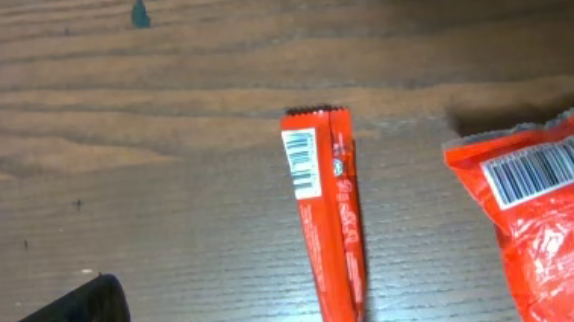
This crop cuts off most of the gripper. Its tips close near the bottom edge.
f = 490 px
the red packet at (317, 130) horizontal side vs hand = Left.
axial distance tip to the red packet at (317, 130) = 14.2 centimeters.
